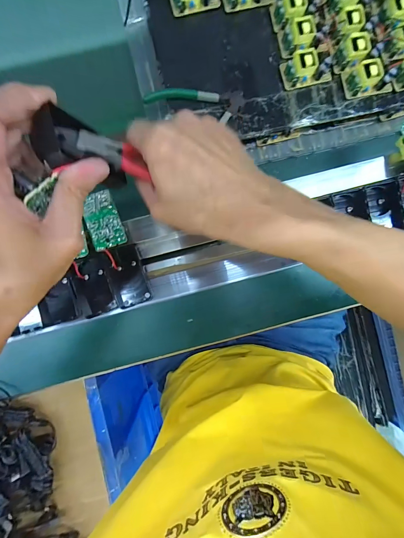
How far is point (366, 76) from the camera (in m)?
0.337
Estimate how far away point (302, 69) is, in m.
0.339
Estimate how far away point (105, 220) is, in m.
0.301
